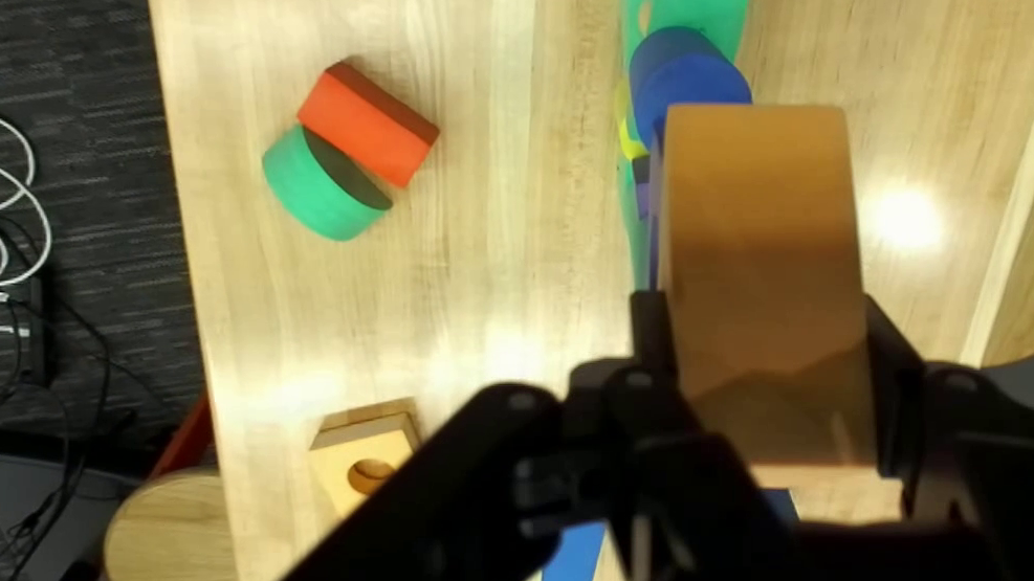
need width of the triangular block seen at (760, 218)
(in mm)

39 mm

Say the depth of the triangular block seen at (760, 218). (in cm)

15.8 cm

